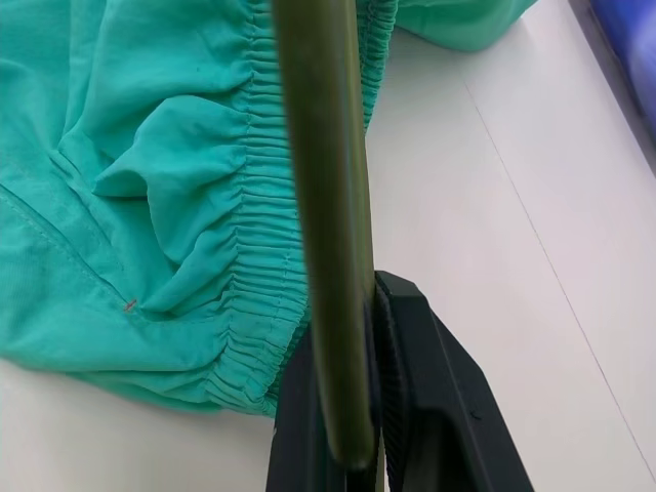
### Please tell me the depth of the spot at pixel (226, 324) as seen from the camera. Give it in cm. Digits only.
10.3

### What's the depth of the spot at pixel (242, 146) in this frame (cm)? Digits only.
10.7

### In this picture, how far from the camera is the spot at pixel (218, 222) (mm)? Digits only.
104

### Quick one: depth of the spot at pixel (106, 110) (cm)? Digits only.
11.3

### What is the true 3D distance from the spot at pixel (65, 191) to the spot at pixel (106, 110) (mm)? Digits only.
27

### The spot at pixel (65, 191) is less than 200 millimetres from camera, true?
yes

